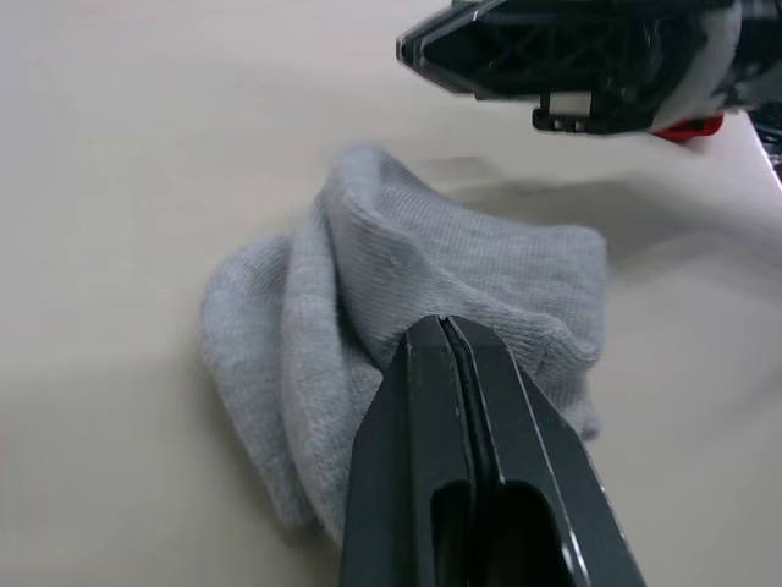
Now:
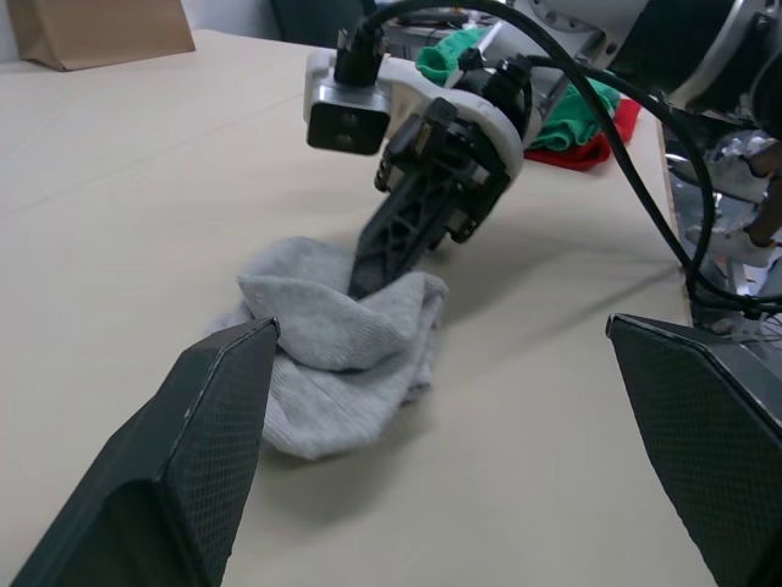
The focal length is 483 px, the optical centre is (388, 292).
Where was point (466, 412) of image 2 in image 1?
[626, 474]
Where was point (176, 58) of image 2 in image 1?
out of view
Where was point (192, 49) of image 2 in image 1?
out of view
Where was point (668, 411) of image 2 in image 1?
on the gripper
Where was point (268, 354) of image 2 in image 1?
on the gripper
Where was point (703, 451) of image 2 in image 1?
on the gripper
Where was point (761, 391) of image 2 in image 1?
on the gripper
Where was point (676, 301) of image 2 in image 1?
out of view
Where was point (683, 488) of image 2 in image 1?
on the gripper
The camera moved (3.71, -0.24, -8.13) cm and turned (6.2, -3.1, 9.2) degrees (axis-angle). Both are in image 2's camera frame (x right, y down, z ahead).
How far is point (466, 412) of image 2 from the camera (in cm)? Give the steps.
Same point in image 1: (626, 474)
Lens distortion: small
With the camera's turn undone = (626, 474) rotated by (-6.2, 3.1, -9.2) degrees = (704, 496)
Disparity in x = 704 - 466 = 238 px
Pixels from centre = 704 - 388 = 316 px
Depth = (focal length · move right - pixels from centre · move ahead) / disparity = (483 · 3.71 - 316 · (-8.13)) / 238 = (1791.93 - (-2569.08)) / 238 = 4361.01 / 238 = 18.3 cm
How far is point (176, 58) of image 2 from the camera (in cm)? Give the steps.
Same point in image 1: out of view, so can't triangulate
Depth ≈ 70.8 cm
